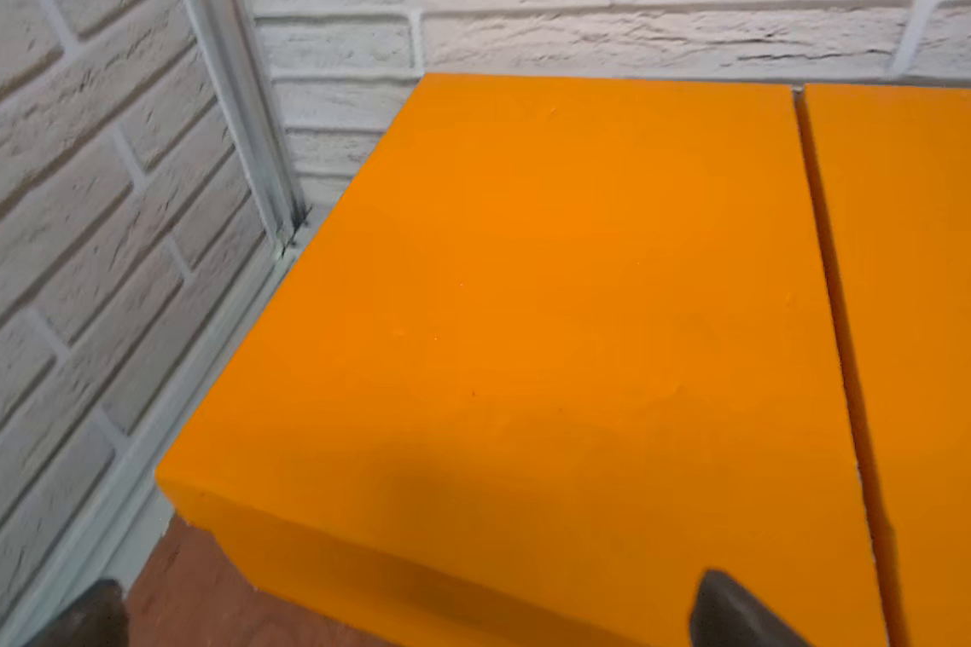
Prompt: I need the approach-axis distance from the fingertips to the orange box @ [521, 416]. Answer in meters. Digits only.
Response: 0.109

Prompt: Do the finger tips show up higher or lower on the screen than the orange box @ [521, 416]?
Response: lower

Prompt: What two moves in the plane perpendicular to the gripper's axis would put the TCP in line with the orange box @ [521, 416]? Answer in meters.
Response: right 0.040 / down 0.059

